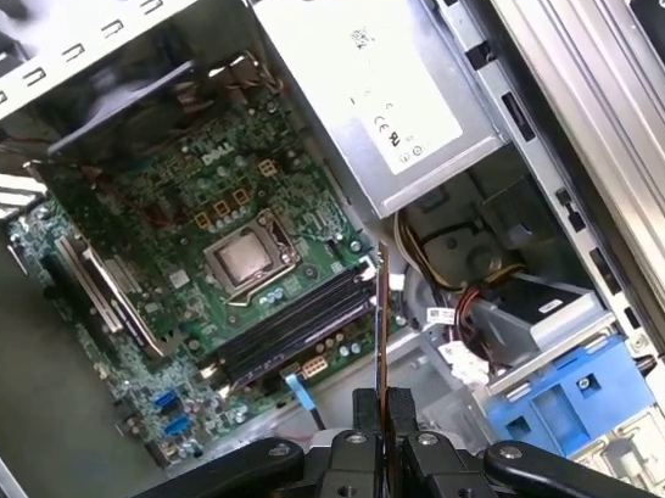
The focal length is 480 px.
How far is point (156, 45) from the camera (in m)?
0.249
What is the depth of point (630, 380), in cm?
25.1
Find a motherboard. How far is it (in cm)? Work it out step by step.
Location: (205, 267)
Opposite edges: (77, 335), (329, 182)
Size in the image = √((329 − 77)² + (335 − 182)²) = 295 px
Real size ≈ 24.4 cm
Distance = focal length × real size ÷ size in the image = 480 × 24.4 ÷ 295 = 39.7 cm
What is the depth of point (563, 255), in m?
0.281
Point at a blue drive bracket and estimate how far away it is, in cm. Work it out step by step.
Location: (592, 389)
Opposite edges: (548, 368), (591, 441)
Size in the image = √((591 − 548)² + (441 − 368)²) = 85 px
Real size ≈ 4.3 cm
Distance = focal length × real size ÷ size in the image = 480 × 4.3 ÷ 85 = 24.3 cm
